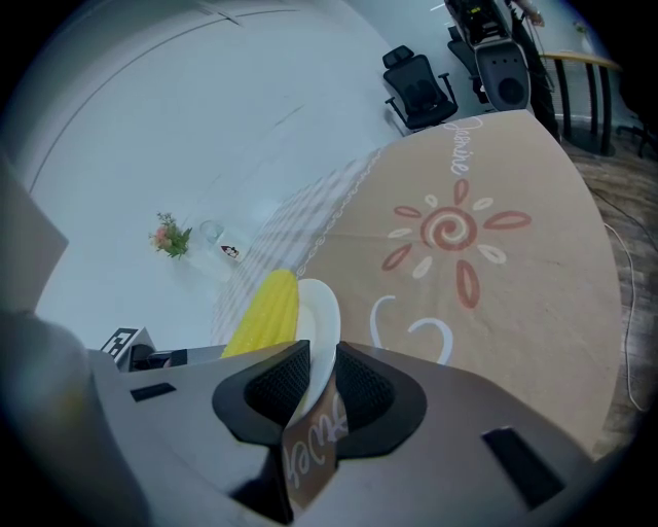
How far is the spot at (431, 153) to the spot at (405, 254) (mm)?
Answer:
Approximately 164 mm.
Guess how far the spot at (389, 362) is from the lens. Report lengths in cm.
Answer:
Approximately 7.2 cm.
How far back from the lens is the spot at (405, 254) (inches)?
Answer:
Approximately 4.7 in.
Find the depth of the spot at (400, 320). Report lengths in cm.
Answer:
Approximately 9.5 cm.
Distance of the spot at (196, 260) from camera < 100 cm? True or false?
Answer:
True.
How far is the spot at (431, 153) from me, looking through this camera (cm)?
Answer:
Approximately 15.8 cm.
